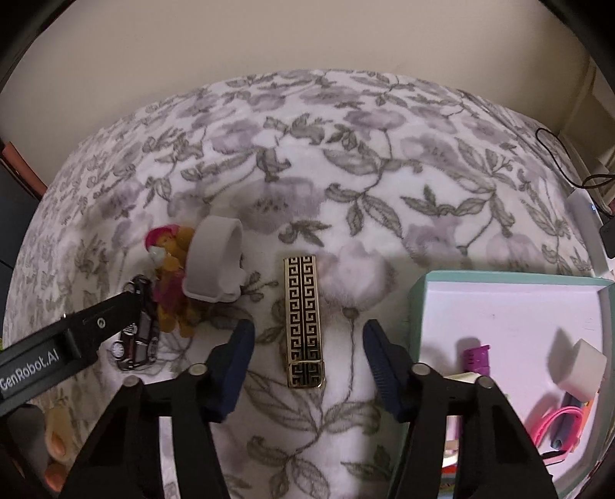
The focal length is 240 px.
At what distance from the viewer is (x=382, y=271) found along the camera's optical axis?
0.151m

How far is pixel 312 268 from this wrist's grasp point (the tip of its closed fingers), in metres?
0.036

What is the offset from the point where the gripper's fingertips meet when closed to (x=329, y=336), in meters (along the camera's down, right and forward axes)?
(0.008, 0.013, 0.010)

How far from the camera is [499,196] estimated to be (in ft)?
0.527

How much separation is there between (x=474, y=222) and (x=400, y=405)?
0.535 feet

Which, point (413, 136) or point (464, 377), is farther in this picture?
point (413, 136)

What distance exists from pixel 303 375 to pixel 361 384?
3.7cm

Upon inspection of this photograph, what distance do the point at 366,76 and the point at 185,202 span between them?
0.307 m

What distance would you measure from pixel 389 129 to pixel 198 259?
0.215 meters

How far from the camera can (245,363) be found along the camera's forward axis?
0.094 m

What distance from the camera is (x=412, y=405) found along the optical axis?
0.061 metres

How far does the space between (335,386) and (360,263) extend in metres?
0.080

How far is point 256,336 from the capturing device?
0.144 meters

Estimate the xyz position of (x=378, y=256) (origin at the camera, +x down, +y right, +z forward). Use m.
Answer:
(-0.005, 0.049, 0.155)

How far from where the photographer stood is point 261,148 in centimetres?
20.7

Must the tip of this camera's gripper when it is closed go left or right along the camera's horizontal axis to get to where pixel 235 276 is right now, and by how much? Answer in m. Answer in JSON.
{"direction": "left", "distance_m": 0.047}

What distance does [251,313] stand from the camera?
150 mm

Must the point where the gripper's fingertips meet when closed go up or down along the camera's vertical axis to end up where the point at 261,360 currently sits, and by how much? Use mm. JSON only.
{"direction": "down", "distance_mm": 24}

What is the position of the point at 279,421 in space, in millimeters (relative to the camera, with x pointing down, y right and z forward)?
(97, -16, 121)

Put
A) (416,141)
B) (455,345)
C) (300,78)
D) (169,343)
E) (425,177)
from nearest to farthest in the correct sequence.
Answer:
(455,345) < (169,343) < (425,177) < (416,141) < (300,78)

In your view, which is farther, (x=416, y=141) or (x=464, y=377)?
(x=416, y=141)

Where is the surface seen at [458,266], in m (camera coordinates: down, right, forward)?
(0.002, 0.110, 0.145)

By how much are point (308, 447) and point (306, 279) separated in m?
0.107

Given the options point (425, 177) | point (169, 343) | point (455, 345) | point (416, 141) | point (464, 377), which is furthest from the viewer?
point (416, 141)

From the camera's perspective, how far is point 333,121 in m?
0.216

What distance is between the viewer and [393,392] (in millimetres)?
71

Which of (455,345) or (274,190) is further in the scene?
(274,190)
